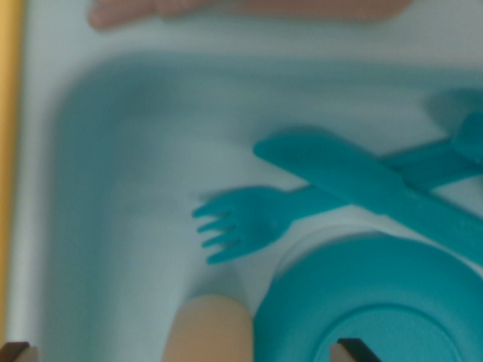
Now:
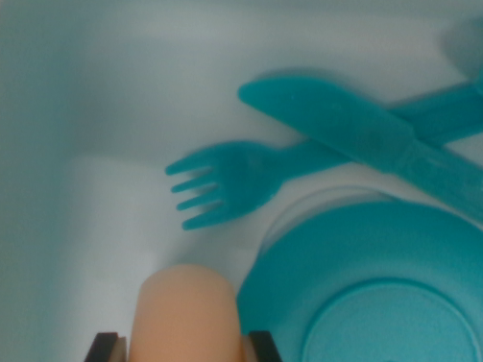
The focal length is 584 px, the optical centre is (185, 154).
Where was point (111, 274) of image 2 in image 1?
[146, 301]
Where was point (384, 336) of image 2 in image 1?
[379, 353]
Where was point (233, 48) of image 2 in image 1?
[248, 110]
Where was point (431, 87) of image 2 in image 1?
[417, 142]
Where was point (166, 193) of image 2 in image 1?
[192, 232]
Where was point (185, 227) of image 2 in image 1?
[209, 261]
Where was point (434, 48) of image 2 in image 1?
[418, 109]
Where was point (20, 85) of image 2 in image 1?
[78, 154]
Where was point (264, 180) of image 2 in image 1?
[276, 220]
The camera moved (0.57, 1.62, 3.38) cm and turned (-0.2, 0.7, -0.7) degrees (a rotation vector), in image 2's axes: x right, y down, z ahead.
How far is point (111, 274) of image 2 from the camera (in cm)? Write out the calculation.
Same point in image 1: (146, 301)
Lens distortion: small
Corrected for the turn = (146, 301) rotated by (0.2, -0.7, 0.7) degrees = (137, 298)
Parallax in x = 137 − 111 = 26 px
Pixels from centre = 137 − 185 = -48 px
Depth = (focal length × move right − pixels from centre × move ahead) / parallax = (584 × 0.57 − (-48) × 3.38) / 26 = (332.88 − (-162.24)) / 26 = 495.12 / 26 = 19.0 cm
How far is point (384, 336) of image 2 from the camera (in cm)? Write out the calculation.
Same point in image 1: (379, 353)
Lens distortion: small
Corrected for the turn = (379, 353) rotated by (0.2, -0.7, 0.7) degrees = (368, 352)
Parallax in x = 368 − 384 = -16 px
Pixels from centre = 368 − 185 = 183 px
Depth = (focal length × move right − pixels from centre × move ahead) / parallax = (584 × 0.57 − 183 × 3.38) / (-16) = (332.88 − 618.54) / (-16) = -285.66 / (-16) = 17.9 cm
